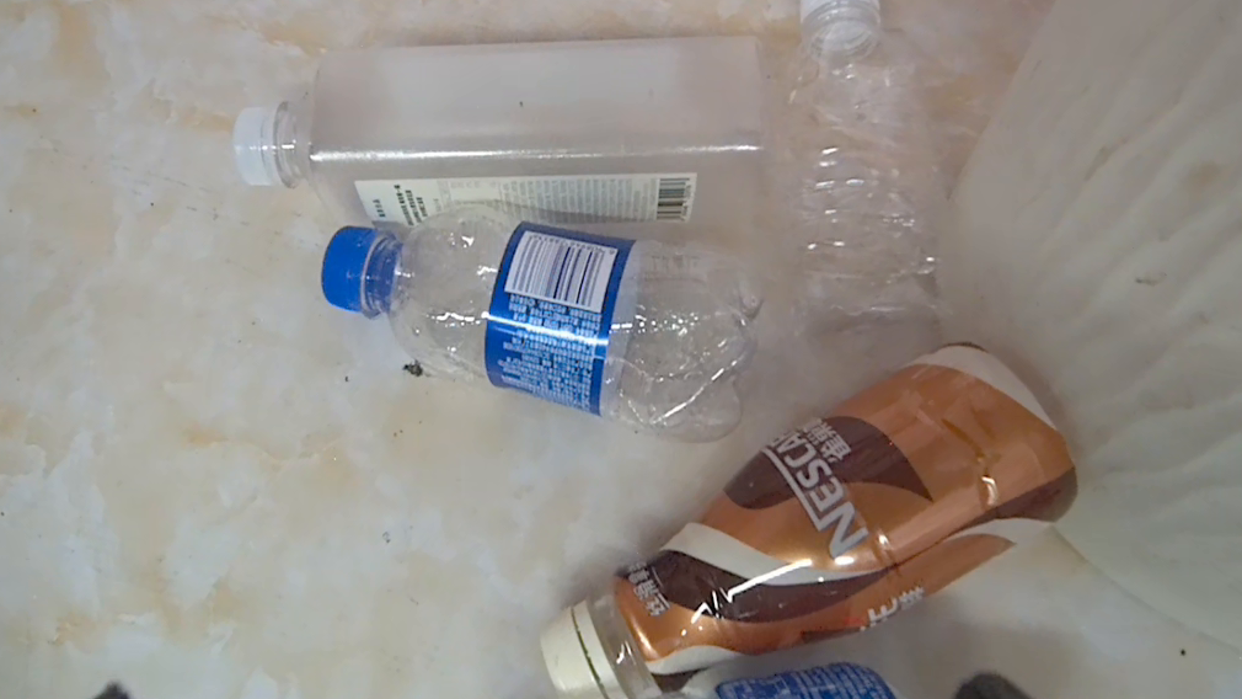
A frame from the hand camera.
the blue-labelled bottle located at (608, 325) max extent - 0.155 metres.
